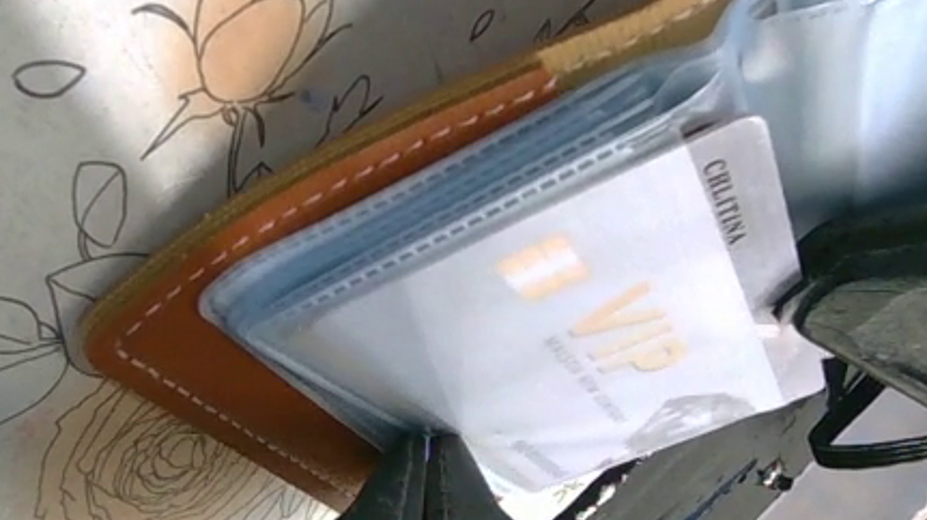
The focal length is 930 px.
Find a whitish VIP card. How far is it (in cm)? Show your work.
Location: (568, 340)
Edge pixels: (388, 415), (793, 247)
Size in the image = √((793 − 388)² + (415 − 247)²) = 438 px
Actual size ≈ 5.9 cm
Distance = focal length × actual size ÷ size in the image = 930 × 5.9 ÷ 438 = 12.5 cm
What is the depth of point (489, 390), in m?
0.134
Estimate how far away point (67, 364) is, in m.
0.100
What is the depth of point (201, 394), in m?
0.111
